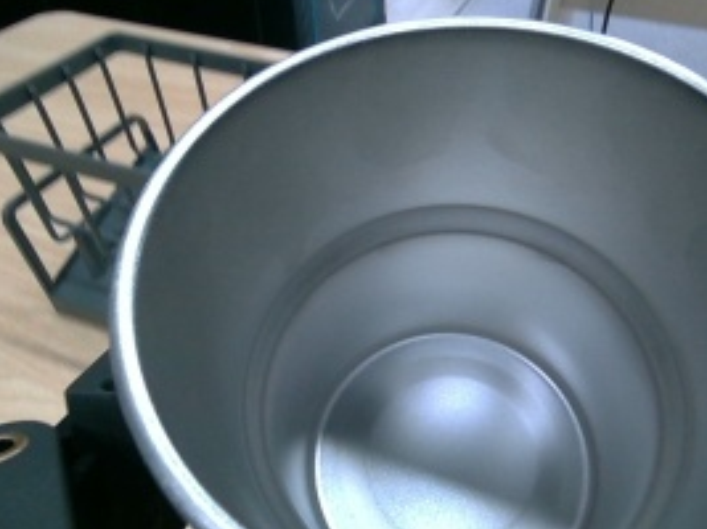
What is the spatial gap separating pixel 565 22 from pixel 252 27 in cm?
86.0

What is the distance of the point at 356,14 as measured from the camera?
1936 millimetres

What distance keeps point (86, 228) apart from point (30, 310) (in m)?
0.066

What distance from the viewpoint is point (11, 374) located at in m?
0.271

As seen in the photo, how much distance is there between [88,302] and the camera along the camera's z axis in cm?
28.0

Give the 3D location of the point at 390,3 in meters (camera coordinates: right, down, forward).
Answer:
(0.162, -1.111, 2.459)

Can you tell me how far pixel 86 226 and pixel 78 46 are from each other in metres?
0.345

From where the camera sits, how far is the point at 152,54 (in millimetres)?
279

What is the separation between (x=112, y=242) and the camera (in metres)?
0.284

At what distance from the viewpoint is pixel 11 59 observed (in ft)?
1.684

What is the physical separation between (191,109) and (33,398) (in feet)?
0.817

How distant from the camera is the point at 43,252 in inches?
12.92

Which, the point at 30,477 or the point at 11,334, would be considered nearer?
the point at 30,477

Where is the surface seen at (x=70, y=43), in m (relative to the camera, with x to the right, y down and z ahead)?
(-0.249, -0.195, 0.534)

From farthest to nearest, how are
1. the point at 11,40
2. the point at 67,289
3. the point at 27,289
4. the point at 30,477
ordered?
the point at 11,40
the point at 27,289
the point at 67,289
the point at 30,477

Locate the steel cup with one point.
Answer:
(496,316)

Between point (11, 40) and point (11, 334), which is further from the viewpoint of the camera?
point (11, 40)

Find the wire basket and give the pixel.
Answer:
[75,157]

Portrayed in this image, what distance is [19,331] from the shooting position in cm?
28.8
